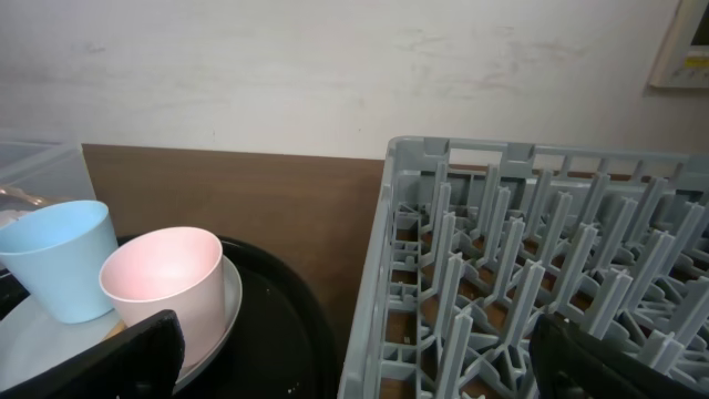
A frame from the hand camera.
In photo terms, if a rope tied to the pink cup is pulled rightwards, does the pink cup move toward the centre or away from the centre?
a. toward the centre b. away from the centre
a
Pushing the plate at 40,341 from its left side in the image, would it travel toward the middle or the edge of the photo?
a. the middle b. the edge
a
